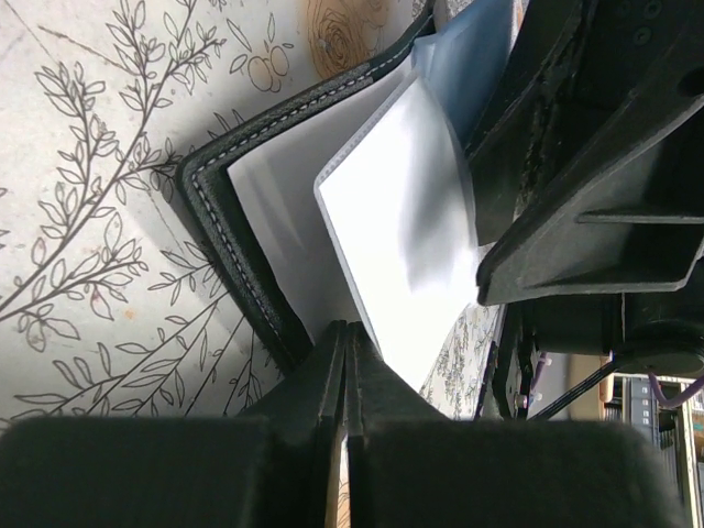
Range to the spot at pixel (330, 353)? Use metres. -> 0.112 m.
Okay, the spot at pixel (626, 496) versus the spot at pixel (664, 88): which one's closer to the camera? -> The spot at pixel (626, 496).
Based on this photo, what's the distance between the spot at pixel (664, 88) and the spot at pixel (197, 266)? Use metres. -> 0.132 m.
In this image, which is closer: the spot at pixel (362, 51) or the spot at pixel (210, 62)? -> The spot at pixel (210, 62).
